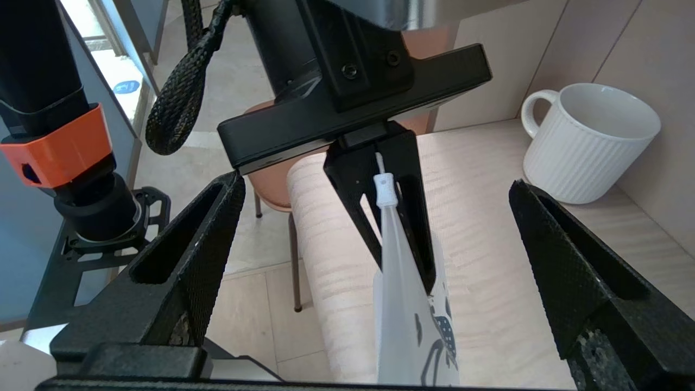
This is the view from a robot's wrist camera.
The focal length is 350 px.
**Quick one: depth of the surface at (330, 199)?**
approximately 14.9 inches

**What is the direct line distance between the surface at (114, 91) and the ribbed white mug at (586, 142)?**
approximately 79.9 inches

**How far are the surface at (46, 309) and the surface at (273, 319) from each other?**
approximately 26.9 inches

